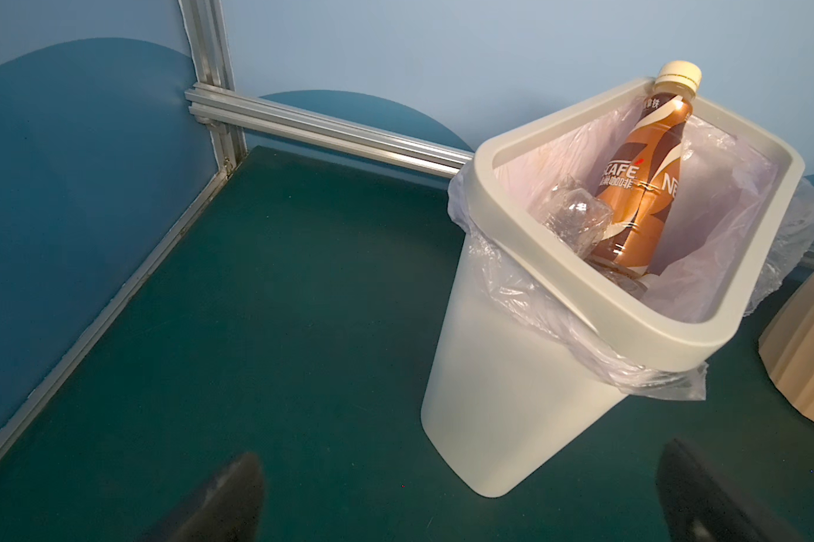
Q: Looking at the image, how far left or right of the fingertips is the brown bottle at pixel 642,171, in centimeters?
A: Approximately 14.3 cm to the right.
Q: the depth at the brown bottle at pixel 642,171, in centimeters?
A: 29.0 cm from the camera.
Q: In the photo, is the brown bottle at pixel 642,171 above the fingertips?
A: Yes.
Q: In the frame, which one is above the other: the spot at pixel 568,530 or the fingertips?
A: The fingertips appear above the spot at pixel 568,530 in the frame.
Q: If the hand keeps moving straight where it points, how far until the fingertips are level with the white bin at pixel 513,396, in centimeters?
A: 11.0 cm more.
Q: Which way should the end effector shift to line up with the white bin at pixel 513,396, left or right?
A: My answer: right.
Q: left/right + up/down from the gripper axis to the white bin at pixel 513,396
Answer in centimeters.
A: The gripper should go 3.9 cm to the right and 10.5 cm down.
